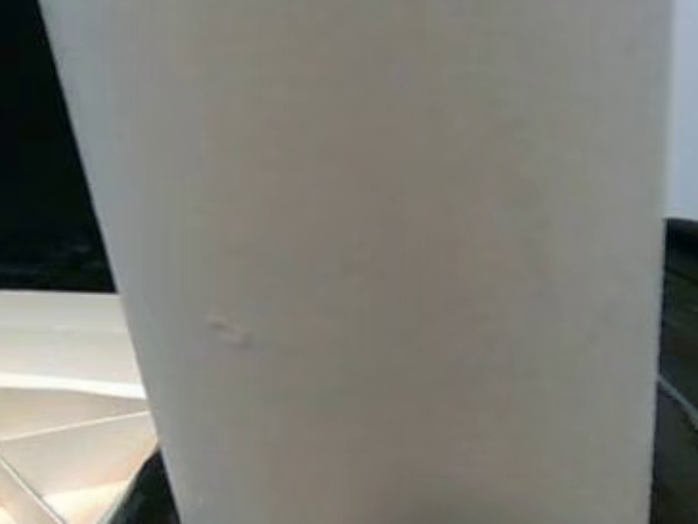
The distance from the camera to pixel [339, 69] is 0.047 m.
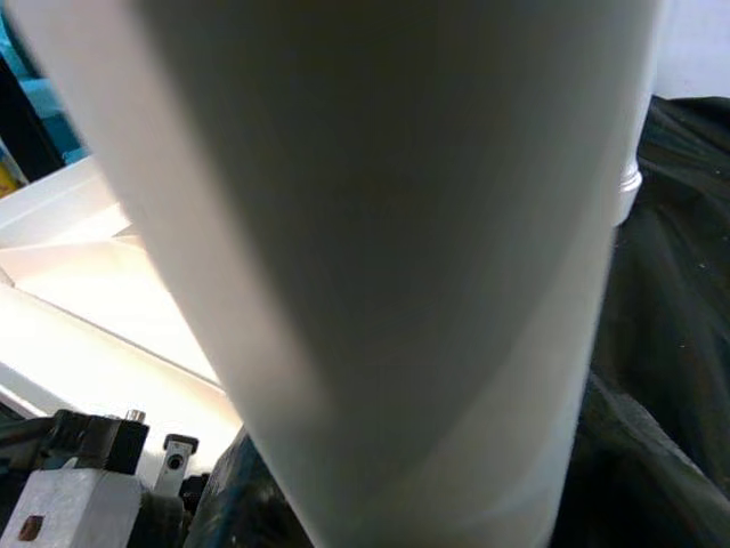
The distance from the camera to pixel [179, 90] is 0.043 m.
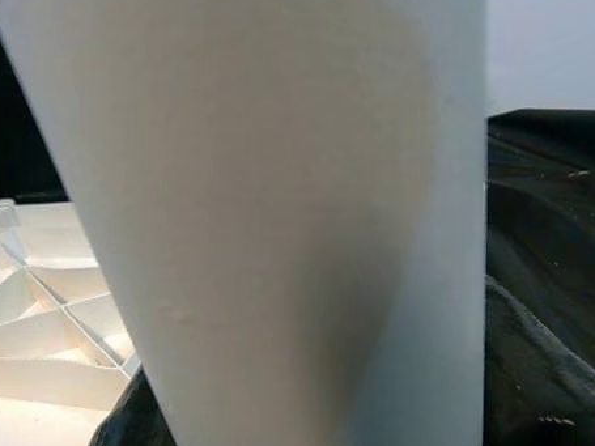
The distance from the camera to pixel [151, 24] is 0.043 m.
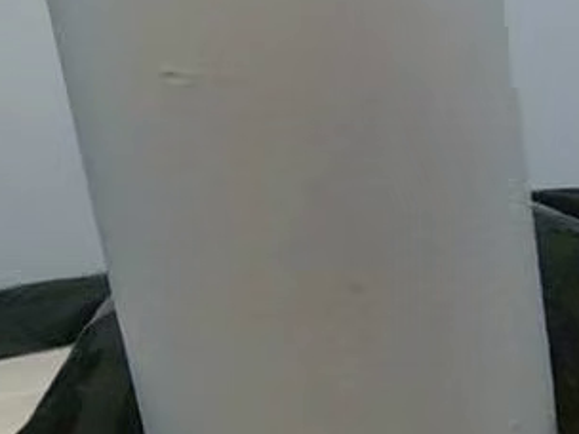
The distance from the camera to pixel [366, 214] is 0.055 m.
